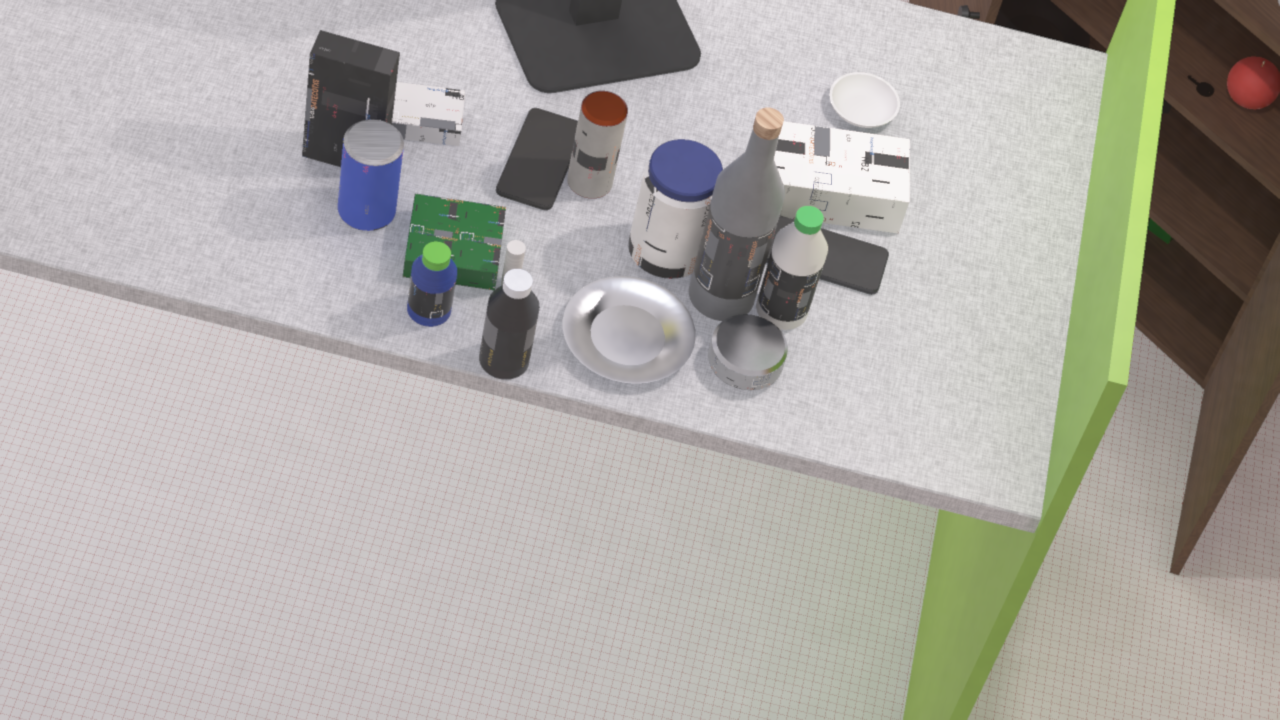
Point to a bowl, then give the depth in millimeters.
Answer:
[864,99], 3397 millimeters

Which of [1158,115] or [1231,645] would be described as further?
[1231,645]

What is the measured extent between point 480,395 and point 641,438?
24.2cm

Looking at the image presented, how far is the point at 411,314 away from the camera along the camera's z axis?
3101mm

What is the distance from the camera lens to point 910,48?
136.41 inches

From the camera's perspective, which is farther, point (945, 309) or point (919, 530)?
point (919, 530)

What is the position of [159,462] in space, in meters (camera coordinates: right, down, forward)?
(-0.673, 0.143, 3.955)

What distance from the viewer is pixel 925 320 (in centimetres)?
321.1

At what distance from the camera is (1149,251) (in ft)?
14.572

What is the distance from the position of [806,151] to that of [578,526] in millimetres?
918

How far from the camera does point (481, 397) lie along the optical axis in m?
4.103

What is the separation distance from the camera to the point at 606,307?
3.149 metres

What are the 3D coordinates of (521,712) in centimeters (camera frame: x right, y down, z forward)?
(-15.9, 47.4, 380.1)

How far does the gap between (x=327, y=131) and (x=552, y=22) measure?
358 mm

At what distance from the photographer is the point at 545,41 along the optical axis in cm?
337.0

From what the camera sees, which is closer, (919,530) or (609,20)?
(609,20)

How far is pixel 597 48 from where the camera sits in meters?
3.375

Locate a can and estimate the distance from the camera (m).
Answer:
[747,352], 3.101 m

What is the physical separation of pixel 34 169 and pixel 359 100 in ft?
1.229
